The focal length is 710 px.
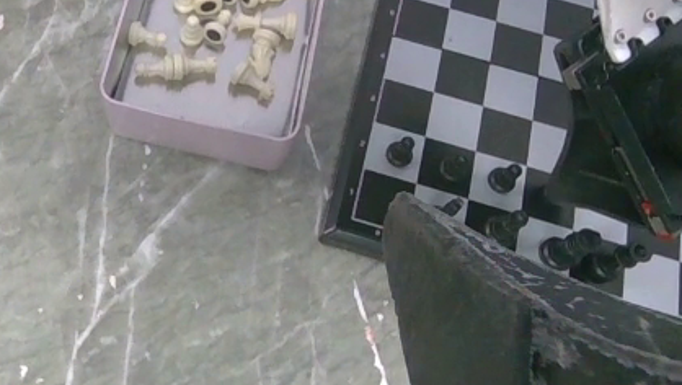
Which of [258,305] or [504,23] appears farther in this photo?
[504,23]

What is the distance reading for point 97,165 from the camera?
41.0 centimetres

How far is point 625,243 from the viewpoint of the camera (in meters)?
0.45

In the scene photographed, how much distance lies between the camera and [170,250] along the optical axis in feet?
1.33

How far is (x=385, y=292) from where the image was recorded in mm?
429

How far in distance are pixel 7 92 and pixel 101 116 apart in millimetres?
63

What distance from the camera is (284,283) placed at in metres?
0.42

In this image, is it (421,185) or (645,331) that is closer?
(645,331)

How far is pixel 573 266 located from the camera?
1.444ft

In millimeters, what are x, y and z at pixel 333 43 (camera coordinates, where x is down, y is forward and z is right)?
(-100, 472, -6)

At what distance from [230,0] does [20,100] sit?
151mm

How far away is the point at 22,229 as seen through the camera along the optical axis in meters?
0.39

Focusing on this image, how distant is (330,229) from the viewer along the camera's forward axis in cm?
41.7

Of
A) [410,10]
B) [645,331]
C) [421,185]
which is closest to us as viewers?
[645,331]

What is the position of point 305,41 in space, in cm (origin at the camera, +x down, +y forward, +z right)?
(-9.9, 46.2, -2.4)

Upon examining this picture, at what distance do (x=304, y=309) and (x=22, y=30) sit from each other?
9.90 inches

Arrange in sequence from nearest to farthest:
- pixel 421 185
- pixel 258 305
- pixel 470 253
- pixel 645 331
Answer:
pixel 645 331 → pixel 470 253 → pixel 258 305 → pixel 421 185

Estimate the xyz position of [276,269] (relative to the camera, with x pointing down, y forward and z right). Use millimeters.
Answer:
(45, 418, -39)

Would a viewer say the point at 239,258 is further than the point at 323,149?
No

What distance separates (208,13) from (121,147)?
0.10 metres

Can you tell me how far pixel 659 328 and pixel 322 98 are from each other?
379 millimetres

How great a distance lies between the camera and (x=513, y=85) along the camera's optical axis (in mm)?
470

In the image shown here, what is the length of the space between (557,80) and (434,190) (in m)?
0.12
